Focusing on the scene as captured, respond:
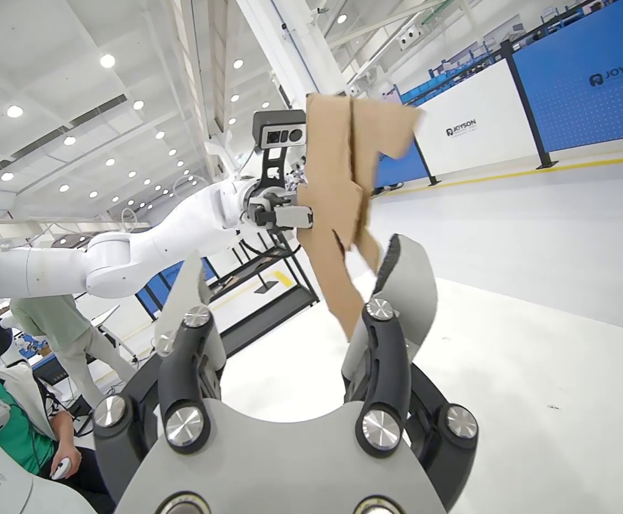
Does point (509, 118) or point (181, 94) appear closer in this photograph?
point (509, 118)

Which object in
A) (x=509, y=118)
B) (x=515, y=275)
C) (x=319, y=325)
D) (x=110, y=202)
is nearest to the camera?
(x=319, y=325)

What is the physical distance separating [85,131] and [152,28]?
2124mm

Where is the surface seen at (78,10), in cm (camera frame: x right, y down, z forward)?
(-264.0, -281.8, 248.0)

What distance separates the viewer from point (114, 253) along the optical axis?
45.9 cm

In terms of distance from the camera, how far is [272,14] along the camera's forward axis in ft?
9.491

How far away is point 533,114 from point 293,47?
2759mm

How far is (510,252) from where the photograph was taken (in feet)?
5.572

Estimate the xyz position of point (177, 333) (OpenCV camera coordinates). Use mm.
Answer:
(-46, 26, 84)

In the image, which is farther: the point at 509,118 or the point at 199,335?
the point at 509,118

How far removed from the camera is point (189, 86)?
472.8 centimetres

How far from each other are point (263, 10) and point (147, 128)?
11.178ft

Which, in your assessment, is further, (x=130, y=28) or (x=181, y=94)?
(x=181, y=94)

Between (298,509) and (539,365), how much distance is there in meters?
0.424

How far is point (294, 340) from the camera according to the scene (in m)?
0.677

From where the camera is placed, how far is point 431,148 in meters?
3.416

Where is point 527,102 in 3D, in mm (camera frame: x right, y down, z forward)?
(1820, -1297, 2222)

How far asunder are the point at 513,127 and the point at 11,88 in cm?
564.0

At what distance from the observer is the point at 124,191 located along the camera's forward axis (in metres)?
5.619

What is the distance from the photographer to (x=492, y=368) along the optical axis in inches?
14.77

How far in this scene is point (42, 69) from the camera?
9.097 feet

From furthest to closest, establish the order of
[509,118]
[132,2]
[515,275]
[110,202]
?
1. [110,202]
2. [132,2]
3. [509,118]
4. [515,275]

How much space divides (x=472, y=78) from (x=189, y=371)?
338.9cm
